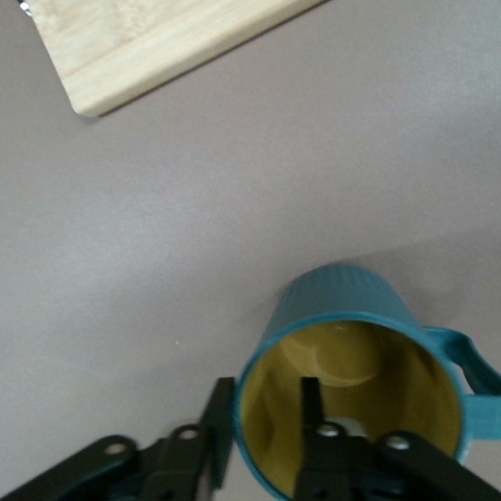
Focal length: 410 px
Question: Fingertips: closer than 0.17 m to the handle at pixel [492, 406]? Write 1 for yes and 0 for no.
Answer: 1

